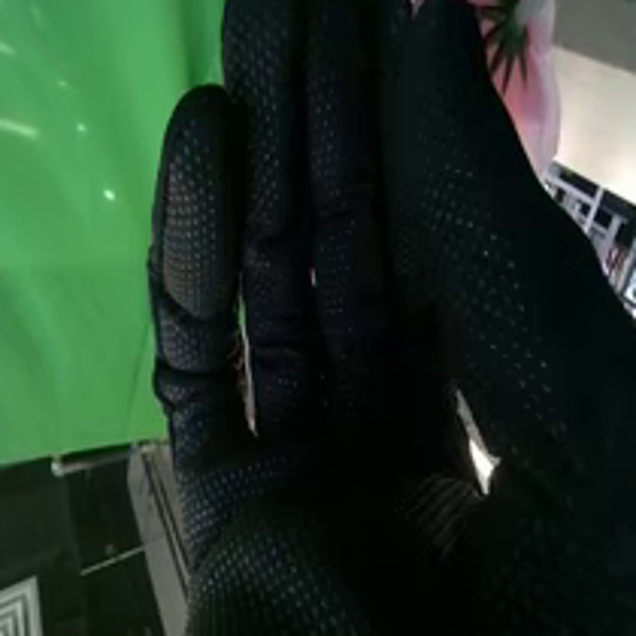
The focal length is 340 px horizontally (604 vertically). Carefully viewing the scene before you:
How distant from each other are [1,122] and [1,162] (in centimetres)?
6.3

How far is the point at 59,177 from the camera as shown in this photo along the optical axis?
1033 mm

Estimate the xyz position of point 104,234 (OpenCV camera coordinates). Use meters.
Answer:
(-0.724, -0.159, 1.167)

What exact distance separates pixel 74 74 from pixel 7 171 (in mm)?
232

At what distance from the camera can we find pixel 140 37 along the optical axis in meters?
1.045

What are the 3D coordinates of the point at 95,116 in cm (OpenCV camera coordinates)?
(-66.9, -34.1, 103.6)

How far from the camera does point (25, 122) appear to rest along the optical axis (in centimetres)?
94.1

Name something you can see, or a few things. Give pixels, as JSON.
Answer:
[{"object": "pink flower", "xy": [537, 95]}]

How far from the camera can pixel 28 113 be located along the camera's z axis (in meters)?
0.938

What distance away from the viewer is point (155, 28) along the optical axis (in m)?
1.063

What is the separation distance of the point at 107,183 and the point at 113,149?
6.7cm

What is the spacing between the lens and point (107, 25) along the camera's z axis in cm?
97.4

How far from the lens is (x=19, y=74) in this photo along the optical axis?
90.2cm

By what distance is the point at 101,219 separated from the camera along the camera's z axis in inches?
45.09
